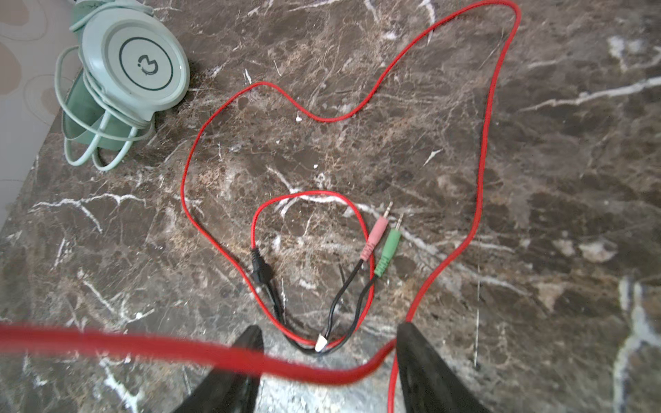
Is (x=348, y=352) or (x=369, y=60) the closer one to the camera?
(x=348, y=352)

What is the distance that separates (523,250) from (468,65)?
143mm

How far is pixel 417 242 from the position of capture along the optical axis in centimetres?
17.3

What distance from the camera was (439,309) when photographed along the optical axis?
15.9 cm

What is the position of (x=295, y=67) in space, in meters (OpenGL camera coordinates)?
(-0.039, 0.144, -0.261)

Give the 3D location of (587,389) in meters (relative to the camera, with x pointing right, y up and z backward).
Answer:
(0.140, -0.095, -0.126)

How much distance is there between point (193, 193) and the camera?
10.61 inches

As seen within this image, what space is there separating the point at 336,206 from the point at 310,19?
0.716 feet

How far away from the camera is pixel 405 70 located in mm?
212

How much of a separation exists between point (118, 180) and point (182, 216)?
152 millimetres

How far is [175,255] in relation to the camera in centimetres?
25.6

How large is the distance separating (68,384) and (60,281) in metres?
0.131

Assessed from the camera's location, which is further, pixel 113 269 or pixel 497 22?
pixel 113 269

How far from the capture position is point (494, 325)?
0.146 metres

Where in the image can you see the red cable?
(485, 143)

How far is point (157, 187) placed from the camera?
0.969 ft

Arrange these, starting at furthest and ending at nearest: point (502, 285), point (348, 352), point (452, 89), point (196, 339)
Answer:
point (196, 339) → point (452, 89) → point (348, 352) → point (502, 285)

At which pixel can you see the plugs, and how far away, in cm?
(390, 246), 17.2 cm

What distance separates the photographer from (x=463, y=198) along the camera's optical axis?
170mm
